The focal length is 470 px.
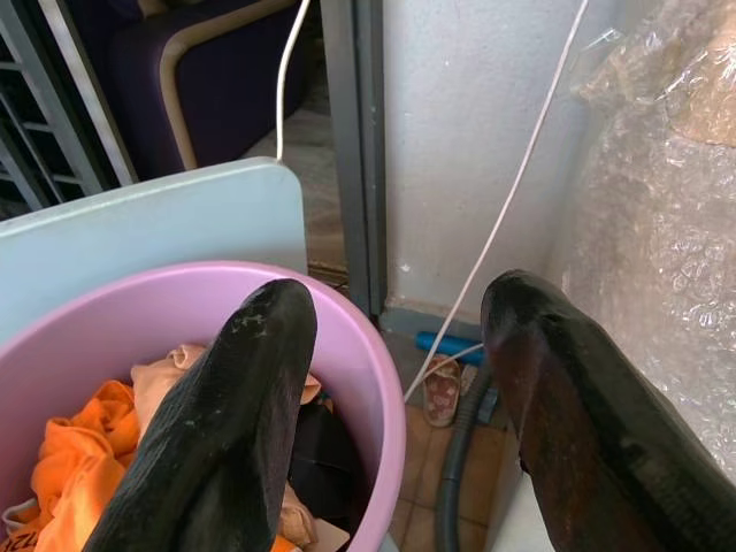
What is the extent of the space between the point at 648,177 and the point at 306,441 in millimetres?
310

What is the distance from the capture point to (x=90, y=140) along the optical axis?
3.659ft

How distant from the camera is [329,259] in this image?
1.185 metres

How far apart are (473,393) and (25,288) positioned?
0.754 m

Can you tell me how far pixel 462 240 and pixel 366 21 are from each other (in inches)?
16.37

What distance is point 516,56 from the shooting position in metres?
0.696

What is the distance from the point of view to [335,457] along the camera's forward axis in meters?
0.391

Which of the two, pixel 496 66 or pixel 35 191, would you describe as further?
pixel 35 191

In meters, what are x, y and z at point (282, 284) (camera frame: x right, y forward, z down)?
(-0.017, 0.093, 0.002)

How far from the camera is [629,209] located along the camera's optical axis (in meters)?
0.222

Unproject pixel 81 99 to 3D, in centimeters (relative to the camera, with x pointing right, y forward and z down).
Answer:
(-67.2, 108.3, -40.7)

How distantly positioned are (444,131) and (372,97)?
0.138 metres

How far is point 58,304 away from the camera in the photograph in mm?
426

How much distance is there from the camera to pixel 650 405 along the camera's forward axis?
2.42 inches

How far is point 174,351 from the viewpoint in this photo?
43.9 centimetres

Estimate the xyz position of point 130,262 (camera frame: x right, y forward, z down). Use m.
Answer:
(-0.226, 0.440, -0.010)

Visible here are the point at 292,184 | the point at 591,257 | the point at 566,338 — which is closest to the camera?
the point at 566,338

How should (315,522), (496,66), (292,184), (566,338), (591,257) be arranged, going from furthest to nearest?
(496,66) → (292,184) → (315,522) → (591,257) → (566,338)

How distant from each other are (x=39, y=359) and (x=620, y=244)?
433 mm

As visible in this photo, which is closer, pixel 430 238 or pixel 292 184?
pixel 292 184

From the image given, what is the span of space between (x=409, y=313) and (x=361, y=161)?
34.5 centimetres

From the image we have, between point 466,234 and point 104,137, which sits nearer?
point 466,234

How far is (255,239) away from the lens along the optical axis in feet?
1.601
